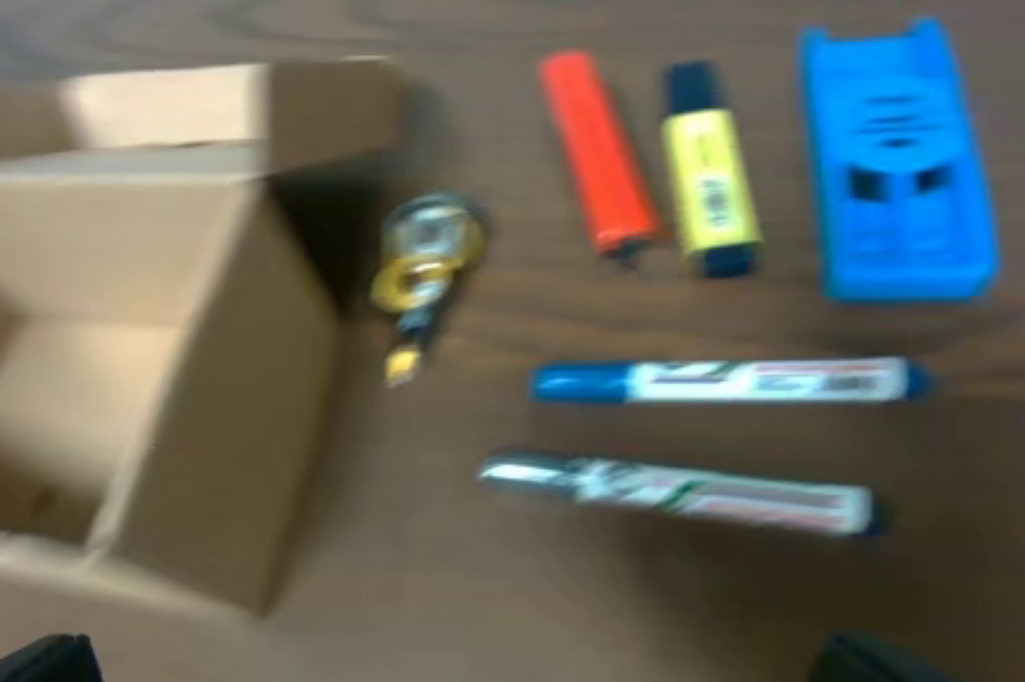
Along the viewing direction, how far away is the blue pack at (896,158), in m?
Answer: It's 0.289 meters away.
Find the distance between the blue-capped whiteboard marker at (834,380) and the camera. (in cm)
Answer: Estimated at 26.9 centimeters.
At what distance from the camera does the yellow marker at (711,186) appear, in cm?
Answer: It's about 31.6 centimeters away.
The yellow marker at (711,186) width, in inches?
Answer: 1.1 inches
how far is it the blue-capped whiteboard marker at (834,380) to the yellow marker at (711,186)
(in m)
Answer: They're about 0.100 meters apart.
